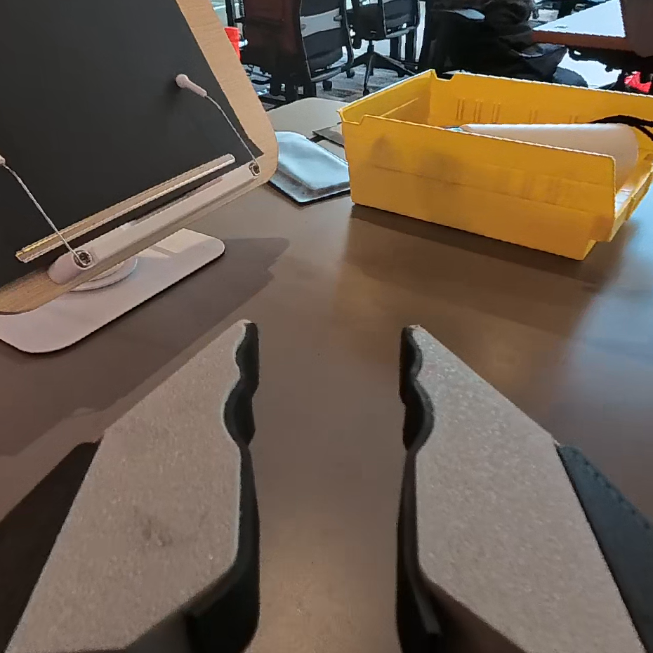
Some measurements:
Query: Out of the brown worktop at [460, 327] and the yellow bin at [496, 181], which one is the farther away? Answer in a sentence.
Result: Looking at the brown worktop at [460, 327] and the yellow bin at [496, 181], the one further back is the yellow bin.
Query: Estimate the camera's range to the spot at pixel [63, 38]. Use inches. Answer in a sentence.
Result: The camera sees the spot at pixel [63, 38] at a depth of 16.8 inches.
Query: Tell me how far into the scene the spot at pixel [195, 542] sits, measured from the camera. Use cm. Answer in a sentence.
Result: From the viewpoint of this photo, the spot at pixel [195, 542] is 7.4 centimetres away.
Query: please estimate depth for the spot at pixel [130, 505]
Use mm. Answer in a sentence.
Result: Looking through the camera, the spot at pixel [130, 505] is about 80 millimetres away.
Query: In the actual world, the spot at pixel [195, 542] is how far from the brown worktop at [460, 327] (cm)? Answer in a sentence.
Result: Measured in 3D, the distance from the spot at pixel [195, 542] to the brown worktop at [460, 327] is 41.2 centimetres.
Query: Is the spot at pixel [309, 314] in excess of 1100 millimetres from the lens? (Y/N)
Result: N
